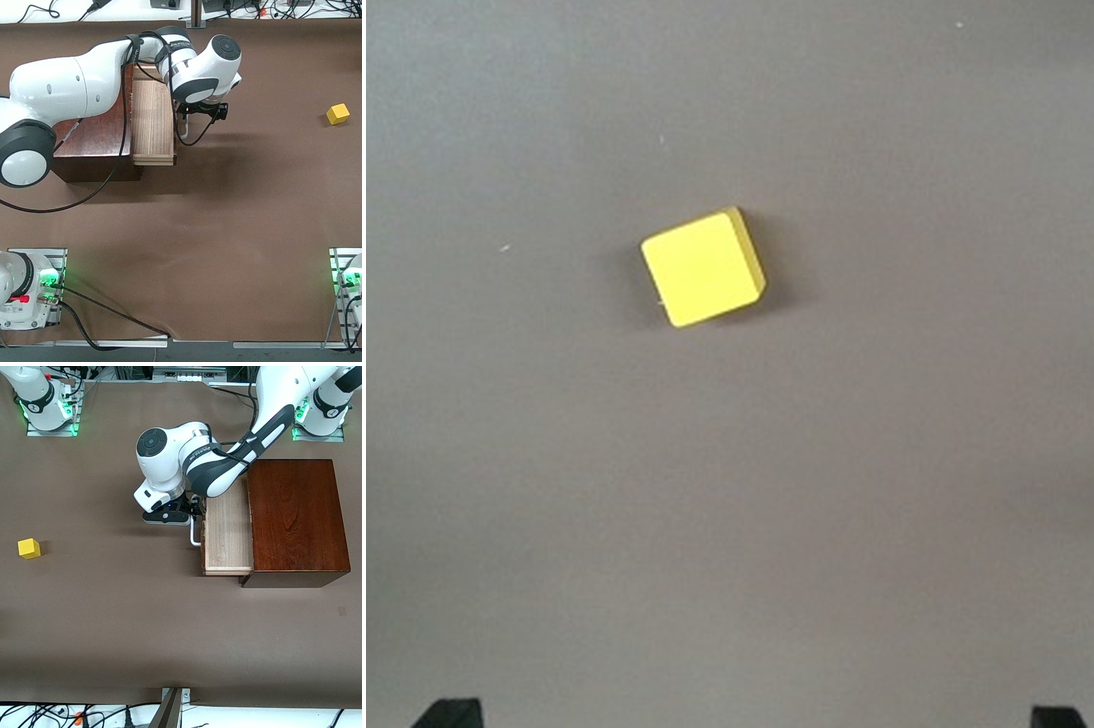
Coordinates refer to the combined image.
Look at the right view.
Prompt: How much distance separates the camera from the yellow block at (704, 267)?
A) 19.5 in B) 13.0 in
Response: A

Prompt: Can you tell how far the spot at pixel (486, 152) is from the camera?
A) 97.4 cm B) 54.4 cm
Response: B

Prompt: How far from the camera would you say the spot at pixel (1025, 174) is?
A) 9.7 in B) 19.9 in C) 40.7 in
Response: B

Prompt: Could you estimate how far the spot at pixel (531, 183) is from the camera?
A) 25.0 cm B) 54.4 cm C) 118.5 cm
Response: B

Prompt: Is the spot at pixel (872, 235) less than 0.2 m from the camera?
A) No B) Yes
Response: A

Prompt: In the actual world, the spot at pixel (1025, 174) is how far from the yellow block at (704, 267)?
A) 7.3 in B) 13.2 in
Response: A

